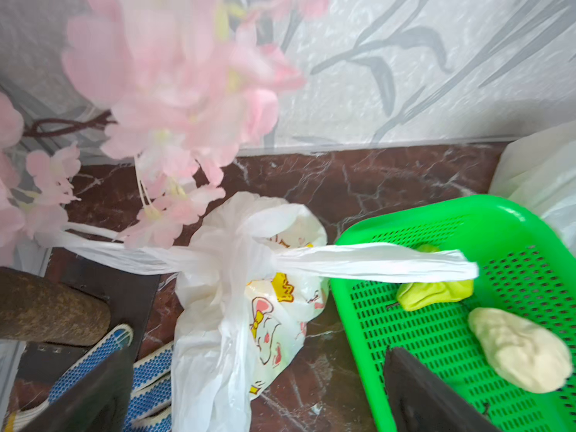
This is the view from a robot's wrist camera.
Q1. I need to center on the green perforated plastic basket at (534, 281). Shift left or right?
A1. right

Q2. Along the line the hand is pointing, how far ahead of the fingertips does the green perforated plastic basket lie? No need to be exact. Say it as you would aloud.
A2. seven inches

